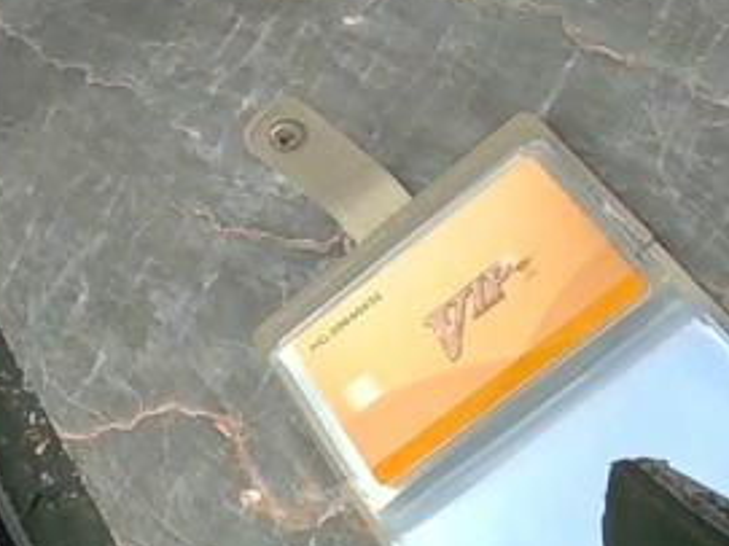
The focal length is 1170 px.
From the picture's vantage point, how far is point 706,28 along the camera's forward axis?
332 mm

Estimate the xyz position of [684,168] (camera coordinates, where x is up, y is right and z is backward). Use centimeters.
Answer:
(2.7, 8.4, -31.6)

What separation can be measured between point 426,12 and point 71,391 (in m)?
0.17

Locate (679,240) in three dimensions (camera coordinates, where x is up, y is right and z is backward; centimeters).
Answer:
(0.8, 8.1, -30.8)

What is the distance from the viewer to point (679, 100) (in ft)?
1.07

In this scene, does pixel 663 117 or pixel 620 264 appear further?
pixel 663 117

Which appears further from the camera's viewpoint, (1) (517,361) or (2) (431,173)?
(2) (431,173)

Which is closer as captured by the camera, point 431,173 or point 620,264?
point 620,264

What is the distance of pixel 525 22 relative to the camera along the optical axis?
359 millimetres

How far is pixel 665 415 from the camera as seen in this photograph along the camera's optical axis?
277 millimetres

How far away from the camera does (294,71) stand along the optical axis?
0.39m

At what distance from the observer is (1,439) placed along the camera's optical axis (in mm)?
381

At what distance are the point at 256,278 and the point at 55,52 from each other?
0.497 ft

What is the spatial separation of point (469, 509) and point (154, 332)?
0.425ft

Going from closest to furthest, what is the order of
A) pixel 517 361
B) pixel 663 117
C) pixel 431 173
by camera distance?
1. pixel 517 361
2. pixel 663 117
3. pixel 431 173

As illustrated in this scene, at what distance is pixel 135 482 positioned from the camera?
1.138 feet

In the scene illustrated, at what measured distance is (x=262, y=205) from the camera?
0.37 metres

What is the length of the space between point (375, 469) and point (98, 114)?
0.624 ft

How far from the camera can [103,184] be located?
0.41 meters

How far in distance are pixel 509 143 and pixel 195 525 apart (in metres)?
0.14

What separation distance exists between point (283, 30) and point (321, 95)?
0.03m

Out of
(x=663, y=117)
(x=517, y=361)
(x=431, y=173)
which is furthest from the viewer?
(x=431, y=173)

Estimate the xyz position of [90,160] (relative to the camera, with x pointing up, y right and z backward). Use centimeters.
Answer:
(4.0, -9.9, -41.5)
